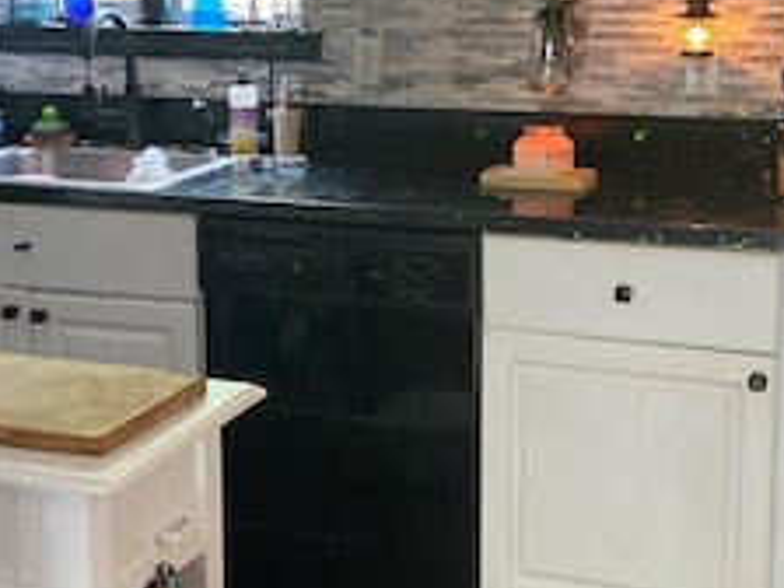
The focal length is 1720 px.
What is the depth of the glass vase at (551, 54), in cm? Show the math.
Endpoints: (556, 2), (552, 96)
Physical size ~ 20.9 cm
Size in the image = sqrt((556 - 552)**2 + (96 - 2)**2) = 94 px
Distance from the camera = focal length * physical size / size in the image = 1720 * 20.9 / 94 = 382.4 cm
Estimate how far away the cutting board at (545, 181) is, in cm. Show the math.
Endpoints: (479, 179), (598, 181)
Physical size ~ 25.1 cm
Size in the image = sqrt((598 - 479)**2 + (181 - 179)**2) = 119 px
Distance from the camera = focal length * physical size / size in the image = 1720 * 25.1 / 119 = 362.8 cm
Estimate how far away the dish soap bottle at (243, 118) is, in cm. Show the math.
Endpoints: (242, 78), (245, 159)
Physical size ~ 19.3 cm
Size in the image = sqrt((245 - 242)**2 + (159 - 78)**2) = 81 px
Distance from the camera = focal length * physical size / size in the image = 1720 * 19.3 / 81 = 409.8 cm
